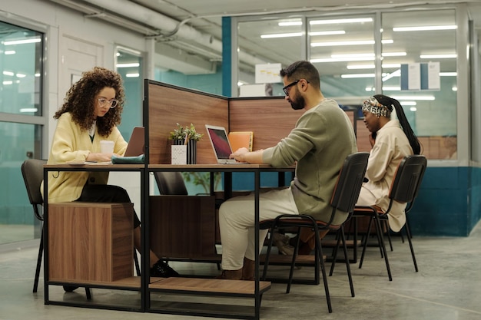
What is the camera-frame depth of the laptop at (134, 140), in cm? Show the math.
Edge pixels: (135, 127), (135, 156)
Real span across the view: about 16.0 cm
Apparent span = 156 - 127 = 29 px
Focal length: about 650 px
Distance from the camera = focal length * real span / apparent span = 650 * 16.0 / 29 = 358.6 cm
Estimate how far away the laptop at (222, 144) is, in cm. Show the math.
Edge pixels: (214, 125), (227, 164)
Real span across the view: about 25.3 cm
Apparent span = sqrt((227 - 214)^2 + (164 - 125)^2) = 41 px
Distance from the camera = focal length * real span / apparent span = 650 * 25.3 / 41 = 401.1 cm
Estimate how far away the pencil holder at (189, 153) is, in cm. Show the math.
Edge pixels: (171, 144), (197, 144)
Real span across the view: about 13.8 cm
Apparent span = 197 - 171 = 26 px
Distance from the camera = focal length * real span / apparent span = 650 * 13.8 / 26 = 345.0 cm
